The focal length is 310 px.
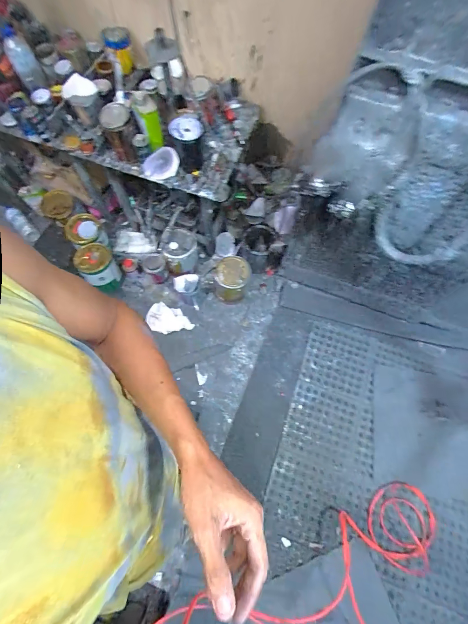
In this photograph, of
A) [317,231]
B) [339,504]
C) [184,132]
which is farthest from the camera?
[339,504]

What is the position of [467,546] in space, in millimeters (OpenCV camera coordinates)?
(894, 900, 1198)

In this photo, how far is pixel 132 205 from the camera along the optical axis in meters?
1.437

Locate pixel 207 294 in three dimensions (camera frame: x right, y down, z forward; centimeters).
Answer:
(-12.9, -8.5, 149.8)

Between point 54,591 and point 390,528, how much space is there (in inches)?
54.76

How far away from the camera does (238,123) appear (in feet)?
3.680

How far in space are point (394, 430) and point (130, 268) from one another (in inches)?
55.49

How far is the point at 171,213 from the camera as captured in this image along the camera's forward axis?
1.407 meters

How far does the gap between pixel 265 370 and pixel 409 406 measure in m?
0.639

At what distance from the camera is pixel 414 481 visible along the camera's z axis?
127.5 cm

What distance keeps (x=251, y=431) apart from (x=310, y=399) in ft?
0.975

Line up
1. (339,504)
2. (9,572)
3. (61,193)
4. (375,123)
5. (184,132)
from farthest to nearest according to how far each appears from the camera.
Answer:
(61,193) → (339,504) → (184,132) → (375,123) → (9,572)

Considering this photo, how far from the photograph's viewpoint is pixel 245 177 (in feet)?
4.698

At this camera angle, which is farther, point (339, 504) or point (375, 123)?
point (339, 504)

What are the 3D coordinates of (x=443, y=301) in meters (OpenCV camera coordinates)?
(0.845, -0.044, 1.247)

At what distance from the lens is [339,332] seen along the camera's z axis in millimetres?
1486

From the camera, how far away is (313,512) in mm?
1222

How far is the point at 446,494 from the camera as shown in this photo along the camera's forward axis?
126.7 cm

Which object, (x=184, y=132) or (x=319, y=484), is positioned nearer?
(x=184, y=132)

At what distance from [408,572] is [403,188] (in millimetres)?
1322

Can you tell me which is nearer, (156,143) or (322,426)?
(156,143)

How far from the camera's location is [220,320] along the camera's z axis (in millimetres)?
1478

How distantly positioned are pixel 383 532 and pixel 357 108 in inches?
56.28
